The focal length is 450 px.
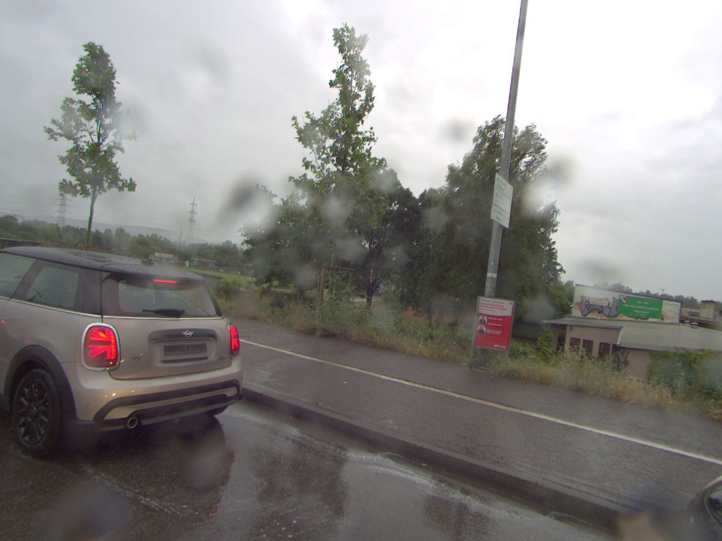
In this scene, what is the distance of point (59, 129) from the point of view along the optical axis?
16522mm

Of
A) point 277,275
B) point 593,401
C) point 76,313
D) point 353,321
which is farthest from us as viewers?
point 277,275

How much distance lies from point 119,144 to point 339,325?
14.2 metres

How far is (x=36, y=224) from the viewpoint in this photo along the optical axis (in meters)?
20.4

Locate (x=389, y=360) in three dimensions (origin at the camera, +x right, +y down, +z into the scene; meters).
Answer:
(0.51, 1.53, 7.86)

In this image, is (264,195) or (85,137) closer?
(85,137)

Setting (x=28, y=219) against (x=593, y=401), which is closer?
(x=593, y=401)

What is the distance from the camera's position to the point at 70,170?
17062 mm

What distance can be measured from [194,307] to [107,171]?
15.1m

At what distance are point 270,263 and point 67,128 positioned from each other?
87.2 feet

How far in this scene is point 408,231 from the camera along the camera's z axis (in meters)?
45.5

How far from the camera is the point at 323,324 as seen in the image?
32.3 ft

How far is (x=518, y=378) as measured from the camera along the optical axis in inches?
296

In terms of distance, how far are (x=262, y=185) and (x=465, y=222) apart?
2205 cm

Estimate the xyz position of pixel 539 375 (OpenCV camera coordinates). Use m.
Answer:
(3.08, 1.74, 7.71)

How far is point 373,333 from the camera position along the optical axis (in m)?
9.14

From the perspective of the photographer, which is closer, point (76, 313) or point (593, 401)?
point (76, 313)

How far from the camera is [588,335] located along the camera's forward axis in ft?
114

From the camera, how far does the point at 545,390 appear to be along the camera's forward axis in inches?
270

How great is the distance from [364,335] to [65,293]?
6067mm

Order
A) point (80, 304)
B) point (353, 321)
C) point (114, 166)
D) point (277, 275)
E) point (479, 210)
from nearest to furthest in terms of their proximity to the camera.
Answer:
point (80, 304)
point (353, 321)
point (114, 166)
point (479, 210)
point (277, 275)

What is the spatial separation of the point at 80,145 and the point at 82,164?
75 centimetres

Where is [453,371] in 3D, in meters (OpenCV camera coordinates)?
(1.57, 1.64, 7.52)
